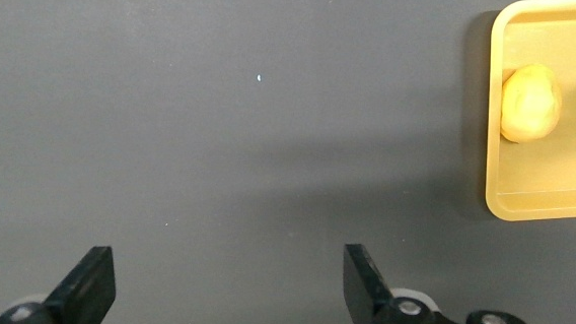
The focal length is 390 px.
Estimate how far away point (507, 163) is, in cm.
49.5
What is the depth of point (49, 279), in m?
0.515
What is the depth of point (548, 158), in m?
0.496
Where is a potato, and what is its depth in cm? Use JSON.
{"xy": [529, 104], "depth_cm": 43.9}
